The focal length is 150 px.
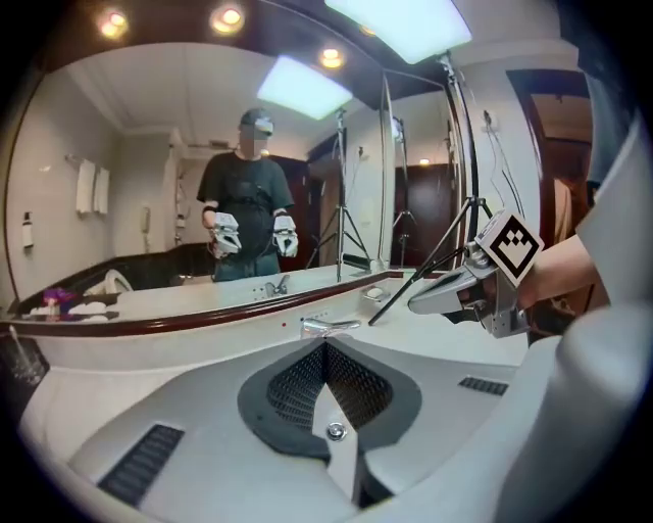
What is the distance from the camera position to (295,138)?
1607mm

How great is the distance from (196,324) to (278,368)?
0.307m

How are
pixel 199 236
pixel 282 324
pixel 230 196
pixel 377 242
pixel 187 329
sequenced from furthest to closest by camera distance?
pixel 199 236
pixel 377 242
pixel 230 196
pixel 282 324
pixel 187 329

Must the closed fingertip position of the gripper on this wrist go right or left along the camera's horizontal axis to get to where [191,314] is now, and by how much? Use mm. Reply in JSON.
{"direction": "left", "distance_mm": 277}

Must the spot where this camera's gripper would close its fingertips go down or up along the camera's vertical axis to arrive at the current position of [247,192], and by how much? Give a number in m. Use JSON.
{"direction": "up", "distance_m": 0.422}

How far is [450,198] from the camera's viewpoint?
678 millimetres

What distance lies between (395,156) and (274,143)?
160.8 centimetres

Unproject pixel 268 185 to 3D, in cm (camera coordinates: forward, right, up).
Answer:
(83.4, -32.8, 44.0)

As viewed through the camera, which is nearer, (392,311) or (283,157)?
(392,311)

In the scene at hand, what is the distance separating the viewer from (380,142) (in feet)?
2.959

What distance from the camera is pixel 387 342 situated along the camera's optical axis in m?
0.383

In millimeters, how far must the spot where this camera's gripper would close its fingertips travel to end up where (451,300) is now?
158

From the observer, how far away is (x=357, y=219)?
3.603 feet

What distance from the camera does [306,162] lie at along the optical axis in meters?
1.787

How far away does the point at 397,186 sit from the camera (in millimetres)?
850

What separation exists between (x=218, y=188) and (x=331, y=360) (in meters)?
0.929

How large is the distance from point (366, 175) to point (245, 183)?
0.818 meters

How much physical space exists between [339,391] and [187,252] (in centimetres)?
229.4

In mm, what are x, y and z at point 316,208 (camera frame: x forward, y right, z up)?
(1904, -91, 645)

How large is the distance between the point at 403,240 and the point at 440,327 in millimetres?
573

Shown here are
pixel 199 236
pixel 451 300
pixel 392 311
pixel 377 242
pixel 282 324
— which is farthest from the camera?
pixel 199 236

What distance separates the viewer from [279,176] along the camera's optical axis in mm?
864

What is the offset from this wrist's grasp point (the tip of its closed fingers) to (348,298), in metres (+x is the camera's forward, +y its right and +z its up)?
(0.392, 0.074, -0.079)

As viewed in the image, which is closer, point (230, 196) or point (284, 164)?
point (230, 196)

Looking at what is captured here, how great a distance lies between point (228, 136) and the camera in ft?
4.762

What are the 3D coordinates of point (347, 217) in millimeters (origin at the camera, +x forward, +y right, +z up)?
(910, 143, 258)

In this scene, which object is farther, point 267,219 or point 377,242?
point 377,242
